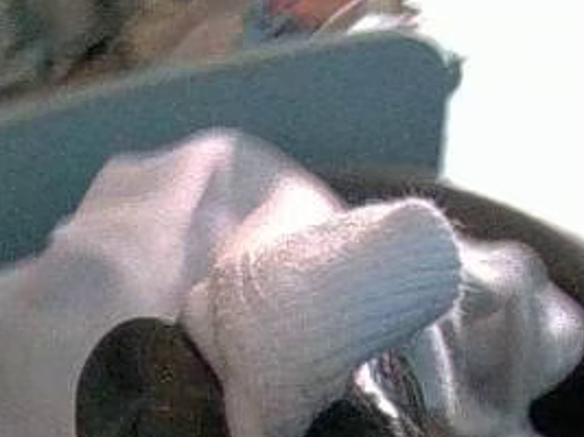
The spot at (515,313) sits 310 mm from the camera.
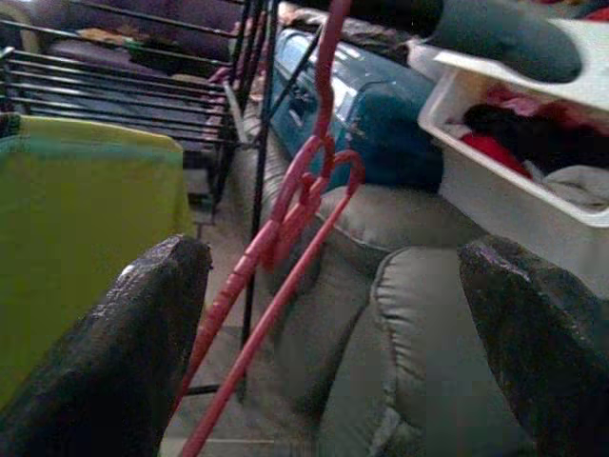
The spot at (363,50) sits 984 mm from the camera.
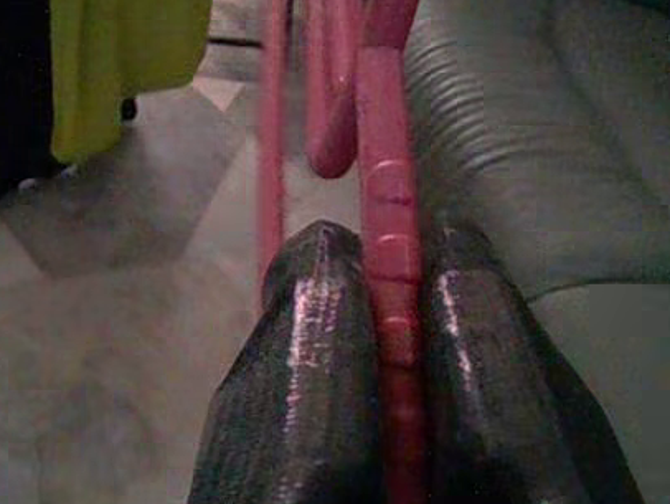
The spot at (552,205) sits 582 mm from the camera.
